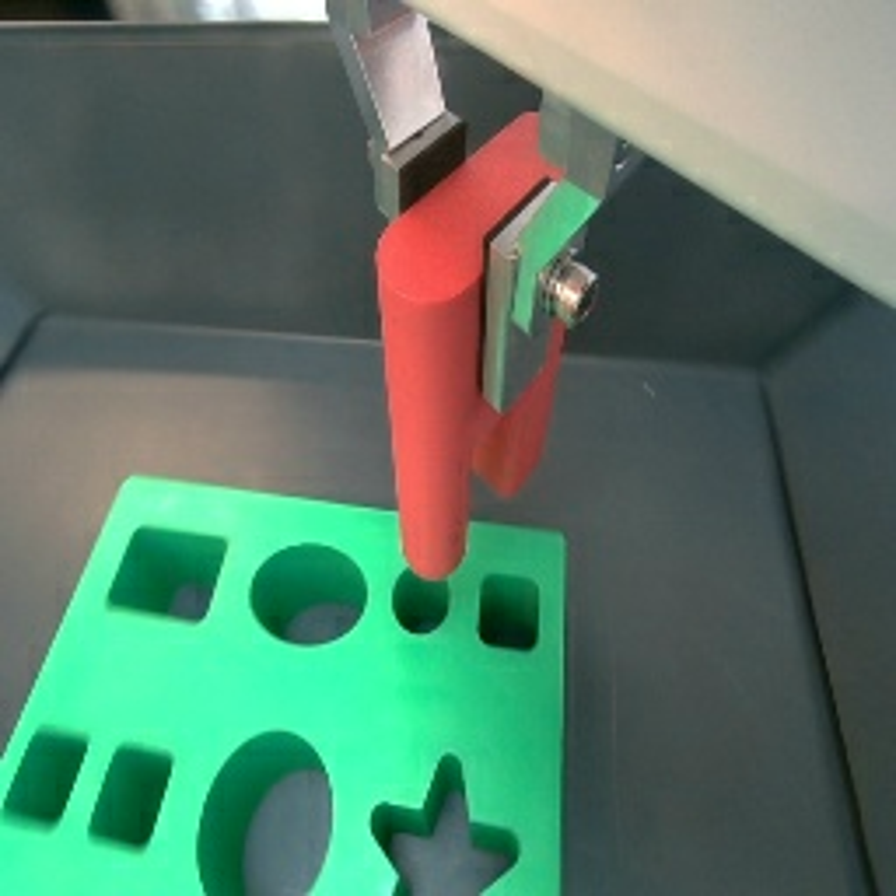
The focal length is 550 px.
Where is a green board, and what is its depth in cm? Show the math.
Position in the image: (187, 670)
Endpoints: (36, 687), (561, 687)
Apparent span = 561 - 36 = 525 px
True span: about 22.9 cm
Depth = focal length * true span / apparent span = 550 * 22.9 / 525 = 24.0 cm
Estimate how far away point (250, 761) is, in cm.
23.4
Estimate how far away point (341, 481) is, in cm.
34.1
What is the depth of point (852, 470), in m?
0.279
